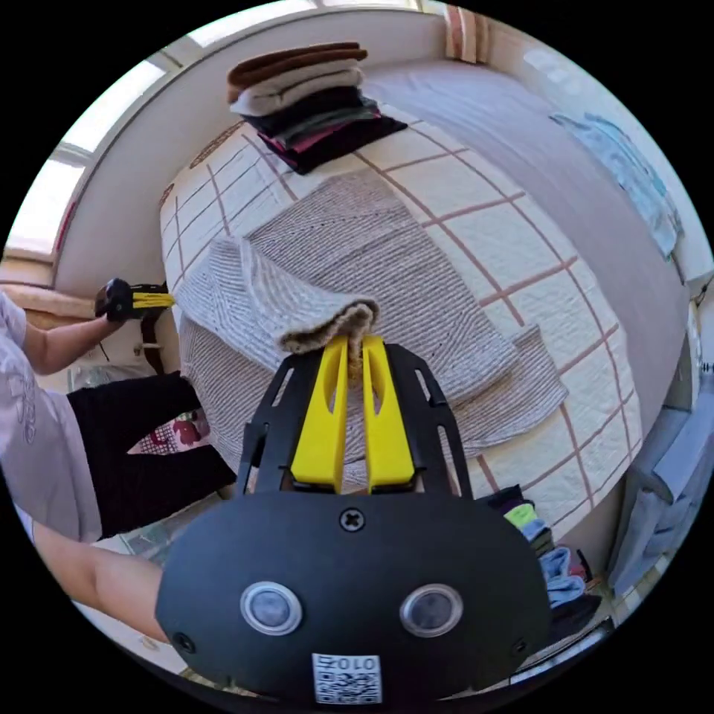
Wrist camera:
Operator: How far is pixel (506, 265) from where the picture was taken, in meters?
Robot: approximately 0.230 meters
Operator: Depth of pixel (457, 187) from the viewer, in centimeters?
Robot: approximately 24.6 centimeters
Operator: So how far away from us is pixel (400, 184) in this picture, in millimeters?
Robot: approximately 265 millimeters
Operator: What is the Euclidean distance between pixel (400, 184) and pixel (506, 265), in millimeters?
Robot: approximately 216 millimeters
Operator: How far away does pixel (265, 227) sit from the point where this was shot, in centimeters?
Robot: approximately 29.4 centimeters
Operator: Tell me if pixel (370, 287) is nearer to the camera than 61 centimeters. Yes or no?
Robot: yes
